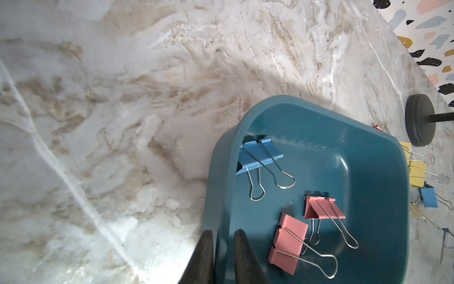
Can you confirm the blue binder clip seen at 259,153 lies to the right of the end effector? Return a boolean.
=> True
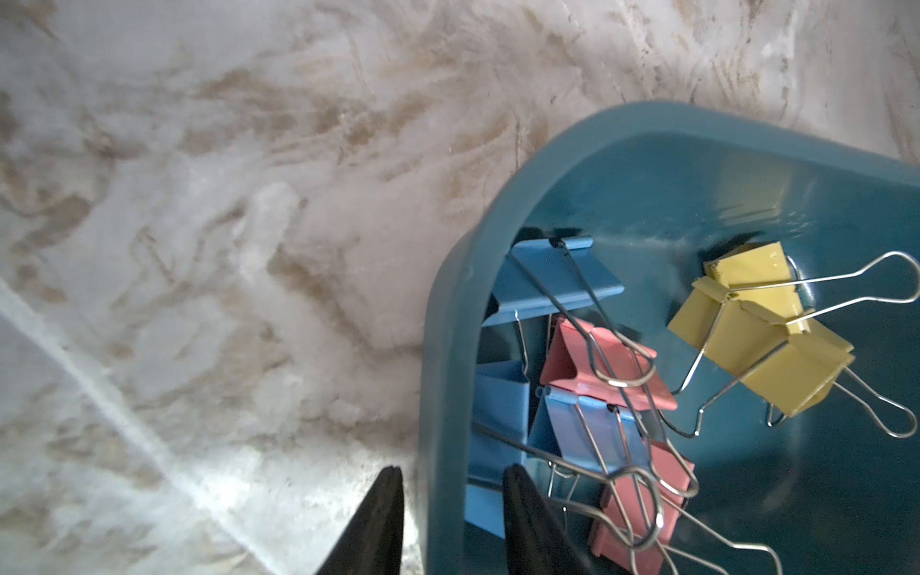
Can you confirm the pink binder clip seen at 567,372 lies to the right of the end effector? Return a boolean.
=> True
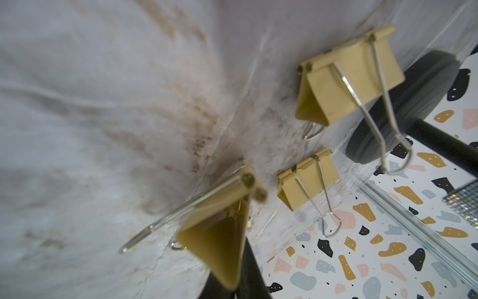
Can you confirm the yellow clip seen at 291,193 lies to the right of the end effector? Return a boolean.
=> True
